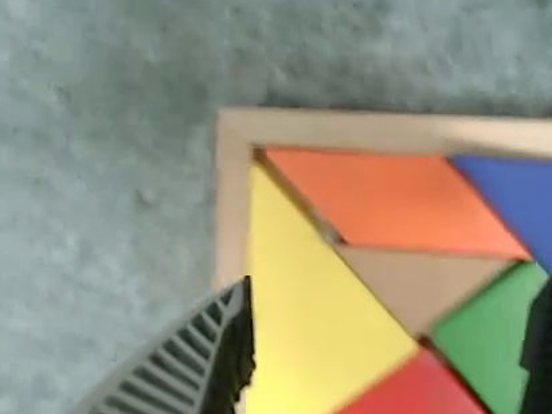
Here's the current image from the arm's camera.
- Give me the range from the camera to the yellow triangle at [304, 320]. Roughly is fine. Spell it out.
- Seventeen centimetres.
- Give me the range from the camera to the square wooden tray at [445, 132]. Roughly is fine. Spell it out.
- Fifteen centimetres.
- Give me the range from the camera to the tan triangle at [418, 284]. Roughly is fine. Spell it out.
- Sixteen centimetres.
- Give me the range from the camera to the surface at [343, 381]. Roughly is fine. Spell it out.
- Seventeen centimetres.
- Give me the range from the camera to the surface at [125, 74]. Roughly is fine. Spell it out.
- Eighteen centimetres.
